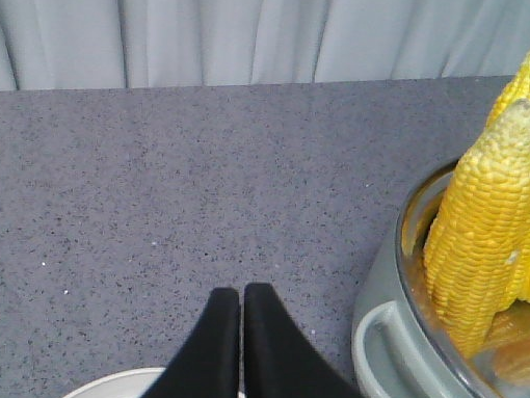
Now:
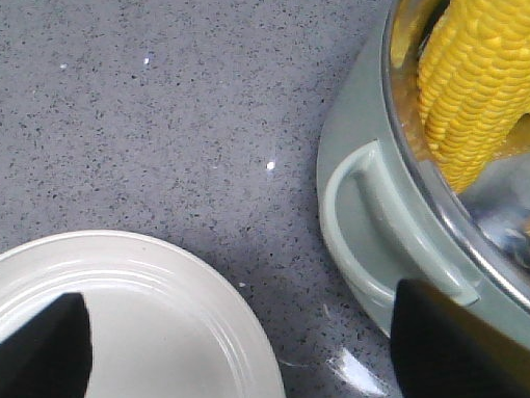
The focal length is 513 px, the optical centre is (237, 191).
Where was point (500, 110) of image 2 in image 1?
[484, 284]
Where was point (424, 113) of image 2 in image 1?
[430, 285]
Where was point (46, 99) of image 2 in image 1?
[138, 266]
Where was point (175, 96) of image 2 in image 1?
[237, 270]
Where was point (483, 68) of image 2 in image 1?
[465, 252]
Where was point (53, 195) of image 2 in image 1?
[135, 341]
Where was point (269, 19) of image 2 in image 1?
[314, 218]
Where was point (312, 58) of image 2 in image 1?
[347, 249]
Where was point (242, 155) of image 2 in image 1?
hidden
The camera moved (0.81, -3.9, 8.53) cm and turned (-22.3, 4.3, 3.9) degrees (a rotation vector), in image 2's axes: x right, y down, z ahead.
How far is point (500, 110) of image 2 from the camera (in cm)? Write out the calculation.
Match in image 1: (484, 284)
Lens distortion: small
With the camera's turn undone = (484, 284) rotated by (22.3, -4.3, -3.9) degrees = (439, 66)
Shift in x = 439 - 500 = -61 px
Pixels from centre = 439 - 237 = 202 px
Depth = (focal length * move right - pixels from centre * move ahead) / shift = (513 * 0.81 - 202 * 8.53) / (-61) = (415.53 - 1723.06) / (-61) = -1307.53 / (-61) = 21.4 cm
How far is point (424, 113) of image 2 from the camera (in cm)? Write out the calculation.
Match in image 1: (430, 285)
Lens distortion: small
With the camera's turn undone = (430, 285) rotated by (22.3, -4.3, -3.9) degrees = (387, 71)
Shift in y = 71 - 113 = -42 px
Pixels from centre = 71 - 191 = -120 px
Depth = (focal length * move down - pixels from centre * move ahead) / shift = (513 * (-3.9) - (-120) * 8.53) / (-42) = (-2000.7 - (-1023.6)) / (-42) = -977.1 / (-42) = 23.3 cm
